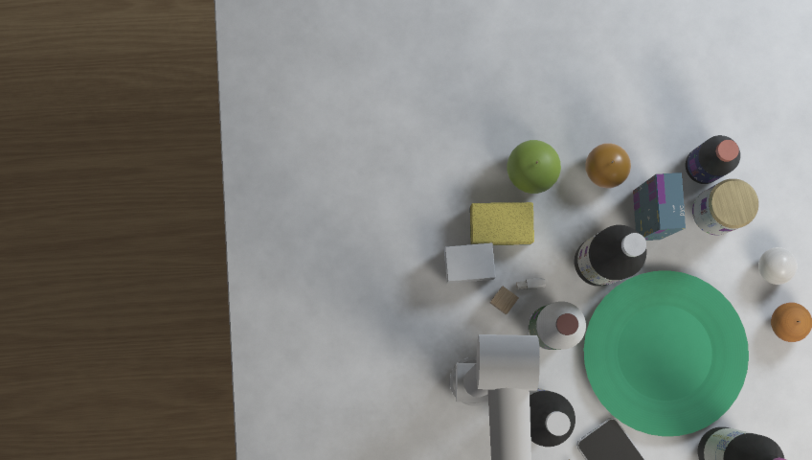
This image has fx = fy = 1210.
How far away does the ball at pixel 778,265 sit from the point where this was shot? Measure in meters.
1.82

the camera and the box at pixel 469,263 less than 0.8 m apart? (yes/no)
no

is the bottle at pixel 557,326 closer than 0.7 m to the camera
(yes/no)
no

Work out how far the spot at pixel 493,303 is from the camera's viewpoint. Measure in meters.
1.84

